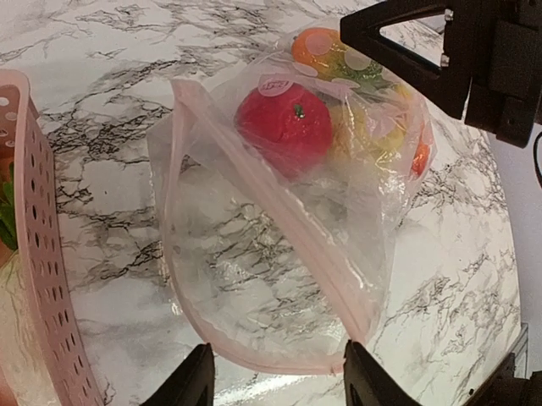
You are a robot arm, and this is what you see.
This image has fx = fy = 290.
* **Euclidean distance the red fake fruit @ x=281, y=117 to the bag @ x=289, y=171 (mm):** 36
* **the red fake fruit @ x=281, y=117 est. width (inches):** 2.7
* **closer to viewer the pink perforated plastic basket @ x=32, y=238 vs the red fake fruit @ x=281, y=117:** pink perforated plastic basket
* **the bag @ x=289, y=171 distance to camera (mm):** 192
